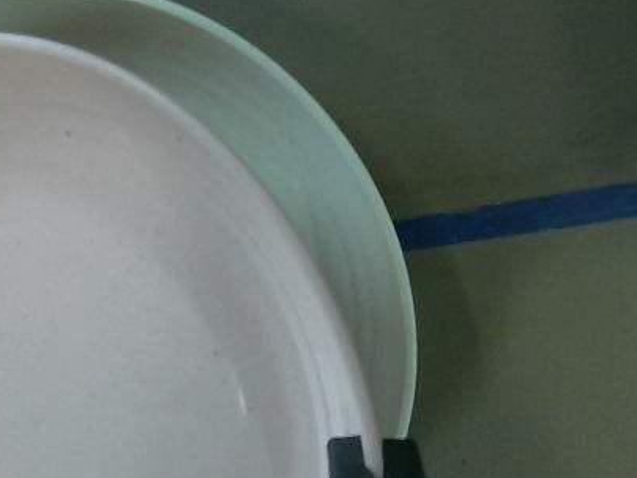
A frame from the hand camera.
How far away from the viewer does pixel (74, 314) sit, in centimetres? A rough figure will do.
19
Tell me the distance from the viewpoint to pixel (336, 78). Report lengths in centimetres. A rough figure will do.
21
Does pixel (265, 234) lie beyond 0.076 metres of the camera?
yes
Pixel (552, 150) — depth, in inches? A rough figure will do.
8
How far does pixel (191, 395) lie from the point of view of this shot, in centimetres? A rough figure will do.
19
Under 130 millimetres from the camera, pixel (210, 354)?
no
